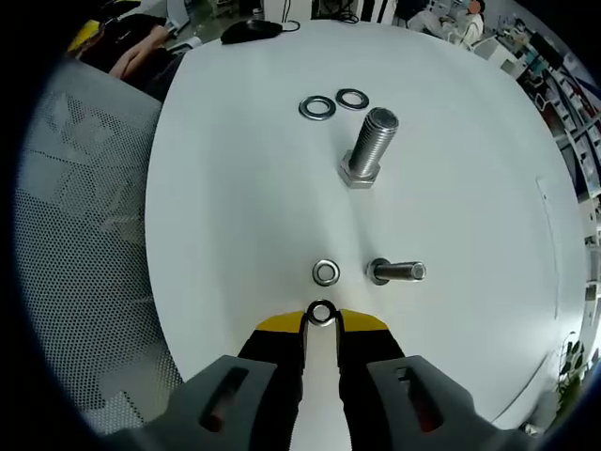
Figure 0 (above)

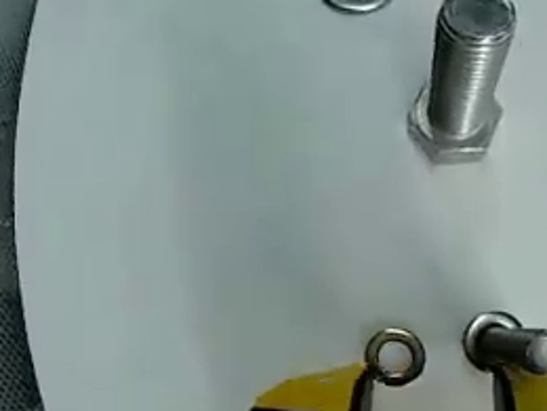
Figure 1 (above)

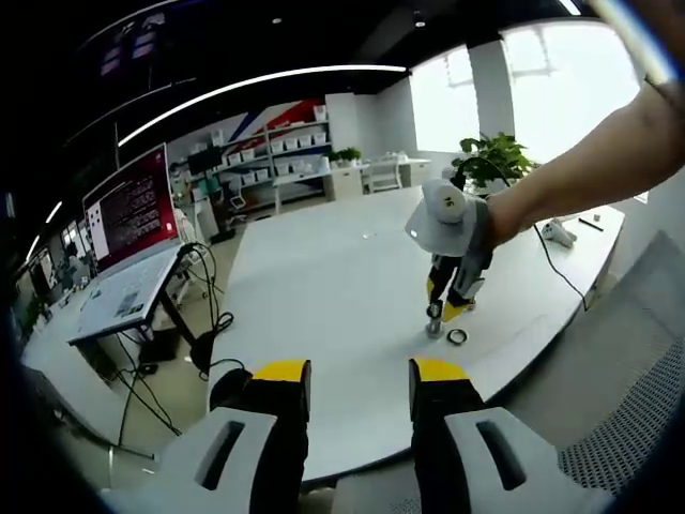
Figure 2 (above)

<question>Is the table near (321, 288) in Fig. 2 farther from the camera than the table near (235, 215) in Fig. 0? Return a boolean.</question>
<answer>true</answer>
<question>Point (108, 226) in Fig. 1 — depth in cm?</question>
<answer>17.2</answer>
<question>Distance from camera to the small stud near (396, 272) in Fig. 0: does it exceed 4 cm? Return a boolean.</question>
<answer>true</answer>
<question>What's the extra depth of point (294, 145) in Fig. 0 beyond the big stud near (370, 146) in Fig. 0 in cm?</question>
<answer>5.1</answer>
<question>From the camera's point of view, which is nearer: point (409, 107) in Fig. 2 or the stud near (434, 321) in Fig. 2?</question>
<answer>stud near (434, 321) in Fig. 2</answer>
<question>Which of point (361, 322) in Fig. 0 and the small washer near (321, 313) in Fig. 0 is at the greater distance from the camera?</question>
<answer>small washer near (321, 313) in Fig. 0</answer>
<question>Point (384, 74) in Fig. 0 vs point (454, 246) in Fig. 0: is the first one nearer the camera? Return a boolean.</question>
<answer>false</answer>
